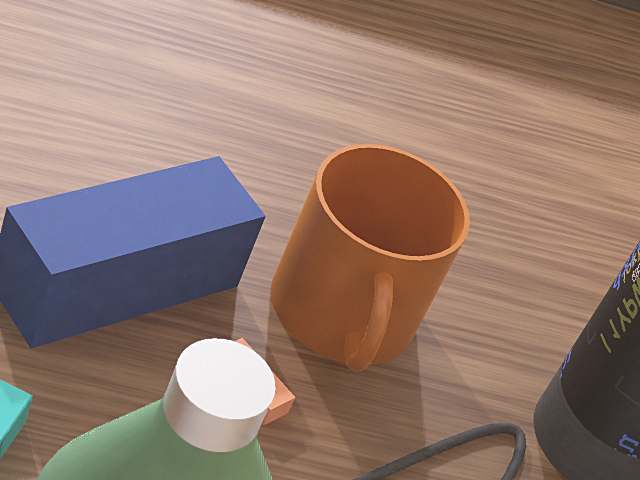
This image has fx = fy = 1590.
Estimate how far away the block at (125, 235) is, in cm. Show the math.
Physical span ≈ 7.8 cm
Edge pixels: (110, 182), (149, 312)
Span in the image = √((149 − 110)² + (312 − 182)²) = 136 px
Depth = focal length × physical span / span in the image = 1590 × 7.8 / 136 = 91.2 cm
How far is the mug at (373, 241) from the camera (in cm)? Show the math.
Physical span ≈ 12.7 cm
Edge pixels: (318, 352), (416, 156)
Span in the image = √((416 − 318)² + (352 − 156)²) = 219 px
Depth = focal length × physical span / span in the image = 1590 × 12.7 / 219 = 92.2 cm
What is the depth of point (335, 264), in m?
0.876
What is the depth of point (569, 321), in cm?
100.4
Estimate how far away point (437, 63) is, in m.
1.155
